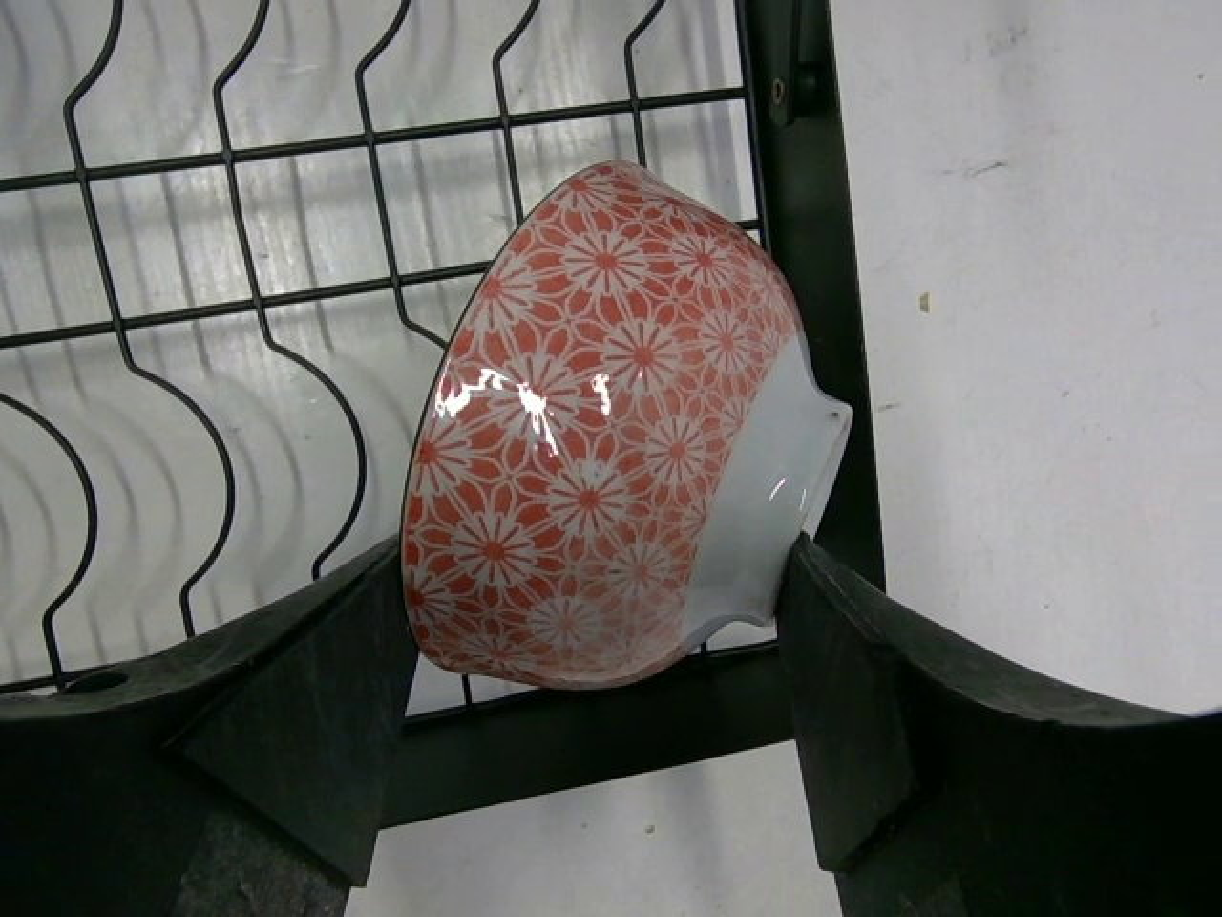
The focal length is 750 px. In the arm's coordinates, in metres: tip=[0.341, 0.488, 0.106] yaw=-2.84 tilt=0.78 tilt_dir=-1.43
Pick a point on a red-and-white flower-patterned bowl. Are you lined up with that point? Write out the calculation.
Red-and-white flower-patterned bowl: pixel (631, 440)
Spot straight below the gripper: (599, 547)
Gap right in the image ≈ 0.001 m
Gap up in the image ≈ 0.024 m
Image right, in the arm's axes = (cos(yaw), sin(yaw)) = (cos(-2.84), sin(-2.84)) = (-0.955, -0.297)
Image up, in the arm's axes = (-sin(yaw), cos(yaw)) = (0.297, -0.955)
Move = gap right × image right + gap up × image up = 0.001 × (-0.955, -0.297) + 0.024 × (0.297, -0.955) = (0.006, -0.023) m
Target = tip + move = (0.341, 0.488) + (0.006, -0.023) = (0.347, 0.465) m
Distance to move = √(0.006² + (-0.023)²) = 0.024 m
Lined up (within 0.02 m)? 0.024 ≥ 0.02, so no
